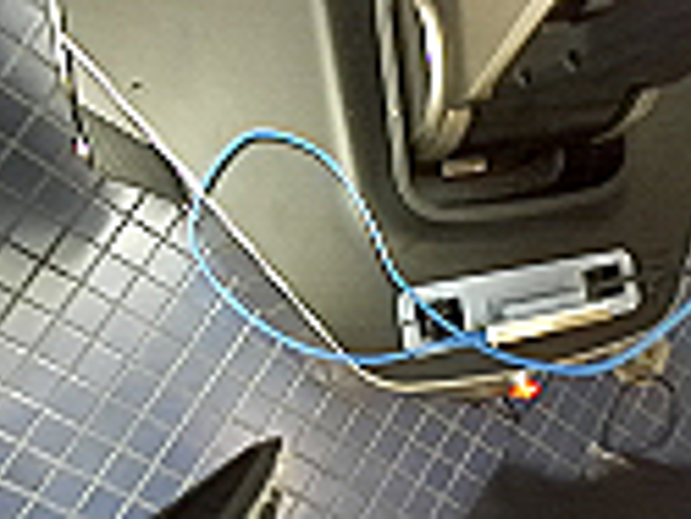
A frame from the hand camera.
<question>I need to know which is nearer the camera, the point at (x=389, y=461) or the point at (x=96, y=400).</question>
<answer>point at (x=96, y=400)</answer>
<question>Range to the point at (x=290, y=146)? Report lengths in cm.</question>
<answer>37.2</answer>
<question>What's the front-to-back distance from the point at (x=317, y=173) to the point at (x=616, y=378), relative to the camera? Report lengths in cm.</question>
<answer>46.9</answer>
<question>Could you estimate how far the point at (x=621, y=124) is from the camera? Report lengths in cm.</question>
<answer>38.0</answer>
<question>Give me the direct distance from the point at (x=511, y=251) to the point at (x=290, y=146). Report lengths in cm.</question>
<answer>19.7</answer>
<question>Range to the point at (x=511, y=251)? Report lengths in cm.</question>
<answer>40.9</answer>
